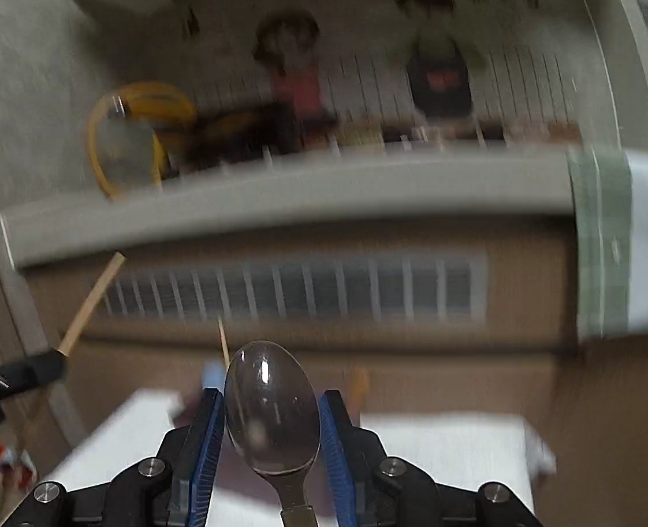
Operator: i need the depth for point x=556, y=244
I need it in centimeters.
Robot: Its depth is about 33.0 cm.
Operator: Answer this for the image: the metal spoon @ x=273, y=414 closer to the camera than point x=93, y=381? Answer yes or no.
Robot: yes
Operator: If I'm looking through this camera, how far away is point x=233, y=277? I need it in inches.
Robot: 16.8 in.
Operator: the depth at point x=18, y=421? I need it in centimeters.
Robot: Estimated at 49.2 cm.
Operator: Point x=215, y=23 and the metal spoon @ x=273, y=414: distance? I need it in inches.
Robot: Best guess: 44.3 in.
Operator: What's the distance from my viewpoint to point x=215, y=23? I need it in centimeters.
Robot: Point x=215, y=23 sits about 86.3 cm away.
